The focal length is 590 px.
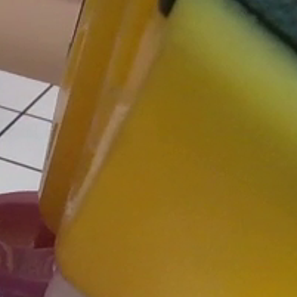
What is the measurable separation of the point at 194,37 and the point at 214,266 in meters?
0.024

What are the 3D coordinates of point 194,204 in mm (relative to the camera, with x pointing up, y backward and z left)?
(-5, -53, -4)

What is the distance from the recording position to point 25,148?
1.898 ft

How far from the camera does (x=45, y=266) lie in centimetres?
8.9

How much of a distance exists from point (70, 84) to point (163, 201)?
0.042 meters

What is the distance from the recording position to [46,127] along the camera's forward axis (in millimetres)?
624

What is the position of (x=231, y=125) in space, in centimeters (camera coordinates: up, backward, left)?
(0.2, -4.7, -0.6)

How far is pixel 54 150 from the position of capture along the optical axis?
0.294 feet

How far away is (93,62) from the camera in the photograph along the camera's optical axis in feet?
0.287

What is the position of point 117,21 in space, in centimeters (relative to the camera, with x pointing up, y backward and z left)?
(1.9, -8.7, 0.5)

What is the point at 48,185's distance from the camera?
0.089m

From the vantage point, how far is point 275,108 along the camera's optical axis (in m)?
0.045

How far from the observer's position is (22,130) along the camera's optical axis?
607mm

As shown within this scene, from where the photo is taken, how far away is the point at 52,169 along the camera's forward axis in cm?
8.9
